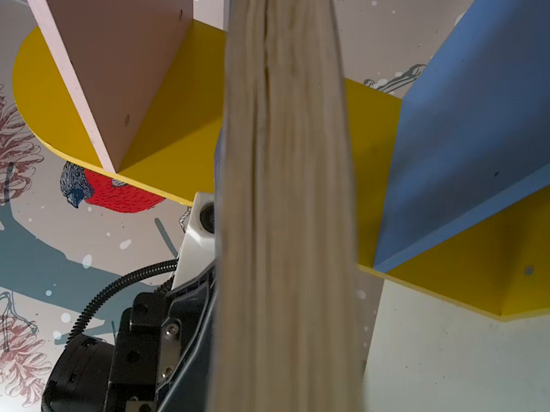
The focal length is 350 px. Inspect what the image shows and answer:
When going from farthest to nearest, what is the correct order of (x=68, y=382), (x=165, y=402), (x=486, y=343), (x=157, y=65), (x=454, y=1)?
1. (x=454, y=1)
2. (x=486, y=343)
3. (x=157, y=65)
4. (x=68, y=382)
5. (x=165, y=402)

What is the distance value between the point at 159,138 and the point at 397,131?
253 mm

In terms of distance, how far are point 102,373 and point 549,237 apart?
1.260 feet

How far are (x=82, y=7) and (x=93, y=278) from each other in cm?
54.9

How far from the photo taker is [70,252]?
64.9 cm

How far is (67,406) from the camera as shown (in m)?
0.22

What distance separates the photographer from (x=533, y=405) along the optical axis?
29.2 centimetres

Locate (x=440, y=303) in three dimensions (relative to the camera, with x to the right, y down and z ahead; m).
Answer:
(0.214, 0.121, 0.465)

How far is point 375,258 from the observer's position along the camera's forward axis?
341 mm

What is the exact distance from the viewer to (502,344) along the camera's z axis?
0.35 m

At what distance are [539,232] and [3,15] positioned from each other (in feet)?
3.36

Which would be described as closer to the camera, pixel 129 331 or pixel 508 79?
pixel 129 331

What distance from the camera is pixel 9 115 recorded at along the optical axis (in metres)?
0.71

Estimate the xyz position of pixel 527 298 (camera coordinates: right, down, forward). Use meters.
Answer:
(0.224, 0.079, 0.325)

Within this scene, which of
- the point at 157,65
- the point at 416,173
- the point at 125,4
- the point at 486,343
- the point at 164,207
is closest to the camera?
the point at 125,4

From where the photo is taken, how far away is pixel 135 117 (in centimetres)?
32.9

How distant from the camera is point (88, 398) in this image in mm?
219

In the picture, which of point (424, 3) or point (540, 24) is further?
point (424, 3)

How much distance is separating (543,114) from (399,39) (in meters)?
0.50

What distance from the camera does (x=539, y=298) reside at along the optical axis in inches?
12.37

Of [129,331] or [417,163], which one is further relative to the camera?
[417,163]

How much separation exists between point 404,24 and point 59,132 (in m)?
0.54

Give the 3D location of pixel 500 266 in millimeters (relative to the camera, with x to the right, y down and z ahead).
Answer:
(223, 58, 364)
